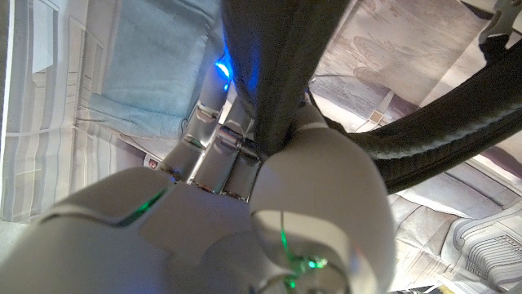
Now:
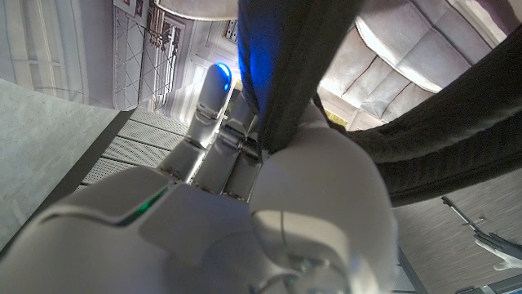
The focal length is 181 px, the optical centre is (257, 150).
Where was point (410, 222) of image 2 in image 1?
out of view
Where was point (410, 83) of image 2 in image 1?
[421, 206]
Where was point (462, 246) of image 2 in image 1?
out of view
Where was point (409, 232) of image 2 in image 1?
out of view
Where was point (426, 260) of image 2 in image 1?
out of view
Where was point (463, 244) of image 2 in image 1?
out of view
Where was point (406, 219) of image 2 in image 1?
out of view
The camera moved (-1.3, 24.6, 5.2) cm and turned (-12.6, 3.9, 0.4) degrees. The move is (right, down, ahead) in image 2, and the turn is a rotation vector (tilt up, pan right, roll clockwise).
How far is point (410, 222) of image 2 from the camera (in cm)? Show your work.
Match in image 1: out of view, so can't triangulate
Depth ≈ 176.1 cm
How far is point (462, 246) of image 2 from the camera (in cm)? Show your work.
Match in image 1: out of view, so can't triangulate
Depth ≈ 142.4 cm
